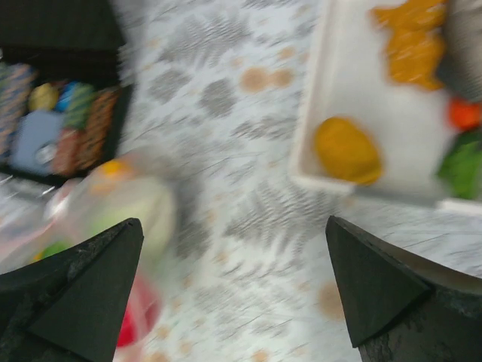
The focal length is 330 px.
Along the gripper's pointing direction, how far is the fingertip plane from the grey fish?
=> Still 218 millimeters.
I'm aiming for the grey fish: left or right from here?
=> Going by the photo, right.
